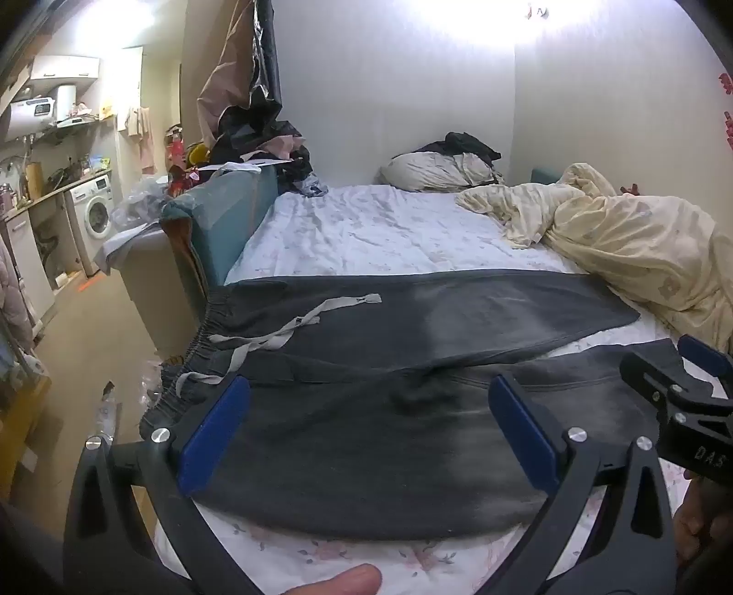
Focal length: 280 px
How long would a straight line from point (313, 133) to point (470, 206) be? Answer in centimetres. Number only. 95.0
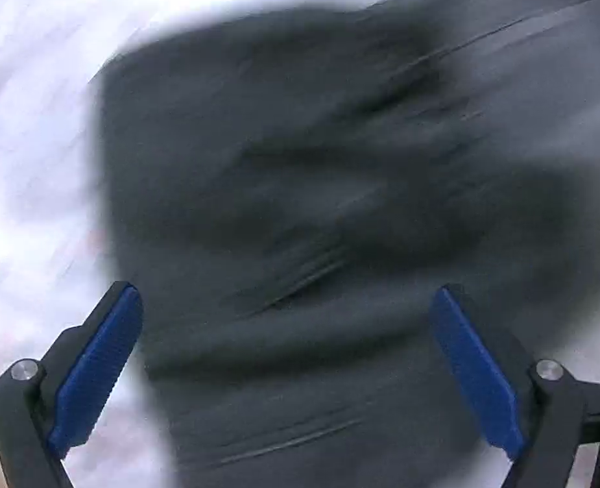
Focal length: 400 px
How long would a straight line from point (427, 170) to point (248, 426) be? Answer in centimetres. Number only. 15.4
